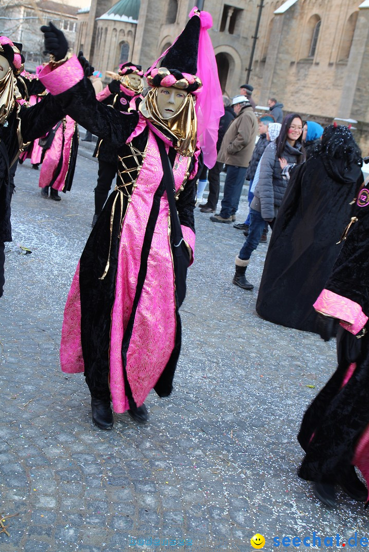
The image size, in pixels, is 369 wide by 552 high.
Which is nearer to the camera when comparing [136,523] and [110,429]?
[136,523]

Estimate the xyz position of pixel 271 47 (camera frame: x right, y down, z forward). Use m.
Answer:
(5.29, -13.90, 34.42)

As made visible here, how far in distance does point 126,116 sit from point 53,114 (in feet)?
1.33

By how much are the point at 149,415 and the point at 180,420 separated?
0.21 m

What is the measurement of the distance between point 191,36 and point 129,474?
2.51 meters

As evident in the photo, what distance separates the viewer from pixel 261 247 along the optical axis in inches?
368

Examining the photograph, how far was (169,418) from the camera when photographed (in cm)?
372

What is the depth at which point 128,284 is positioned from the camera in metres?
3.25

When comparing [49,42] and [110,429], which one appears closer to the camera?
[49,42]

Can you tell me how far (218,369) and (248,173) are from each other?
19.2 ft

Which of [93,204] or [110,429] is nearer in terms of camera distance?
[110,429]

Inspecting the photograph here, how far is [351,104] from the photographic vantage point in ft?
94.8

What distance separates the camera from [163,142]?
129 inches

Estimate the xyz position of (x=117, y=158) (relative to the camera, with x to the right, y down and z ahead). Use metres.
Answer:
(-0.39, -0.69, 3.30)

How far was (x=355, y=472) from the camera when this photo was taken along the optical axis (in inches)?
126

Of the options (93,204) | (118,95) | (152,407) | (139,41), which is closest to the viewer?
(152,407)

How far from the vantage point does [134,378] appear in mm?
3283

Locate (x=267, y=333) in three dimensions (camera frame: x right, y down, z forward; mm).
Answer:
(836, 581, 5707)

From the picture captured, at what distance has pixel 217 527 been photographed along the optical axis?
2763mm

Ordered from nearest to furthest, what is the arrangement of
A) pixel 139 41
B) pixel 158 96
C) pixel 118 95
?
pixel 158 96
pixel 118 95
pixel 139 41

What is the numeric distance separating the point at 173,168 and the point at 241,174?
7.07 meters

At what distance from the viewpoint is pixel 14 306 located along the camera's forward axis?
512cm

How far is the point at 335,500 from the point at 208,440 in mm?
822
